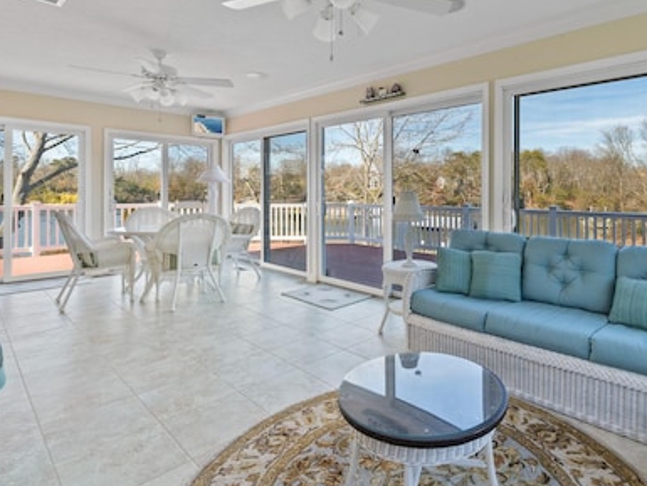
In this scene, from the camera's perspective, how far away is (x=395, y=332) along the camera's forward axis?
11.6 feet

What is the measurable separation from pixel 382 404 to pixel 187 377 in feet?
5.73

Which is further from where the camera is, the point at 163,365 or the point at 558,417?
the point at 163,365

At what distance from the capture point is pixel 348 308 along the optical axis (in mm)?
4351

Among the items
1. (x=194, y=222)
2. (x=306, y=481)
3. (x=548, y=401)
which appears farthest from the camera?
(x=194, y=222)

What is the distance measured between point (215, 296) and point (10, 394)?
2.31 meters

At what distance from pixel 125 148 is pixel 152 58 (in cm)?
274

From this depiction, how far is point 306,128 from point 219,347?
3.23m

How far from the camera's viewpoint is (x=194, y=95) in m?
6.27

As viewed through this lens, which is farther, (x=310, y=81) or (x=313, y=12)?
(x=310, y=81)

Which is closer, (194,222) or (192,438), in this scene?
(192,438)

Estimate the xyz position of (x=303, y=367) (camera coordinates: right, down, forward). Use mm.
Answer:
(-94, 832, 2971)

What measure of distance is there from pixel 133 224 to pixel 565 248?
17.2ft

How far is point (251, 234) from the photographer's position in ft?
20.0

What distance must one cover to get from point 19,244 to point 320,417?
6269 mm

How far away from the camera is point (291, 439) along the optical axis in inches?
84.1

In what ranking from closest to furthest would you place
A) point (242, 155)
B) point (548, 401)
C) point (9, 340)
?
point (548, 401)
point (9, 340)
point (242, 155)

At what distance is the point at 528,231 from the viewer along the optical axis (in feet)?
11.2

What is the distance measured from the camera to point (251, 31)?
12.1 feet

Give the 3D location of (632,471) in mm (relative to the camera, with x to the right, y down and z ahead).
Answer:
(1317, 977, 1604)

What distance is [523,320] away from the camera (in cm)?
224

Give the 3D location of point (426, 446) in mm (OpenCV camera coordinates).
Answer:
(338, 642, 1326)

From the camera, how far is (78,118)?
6.45m
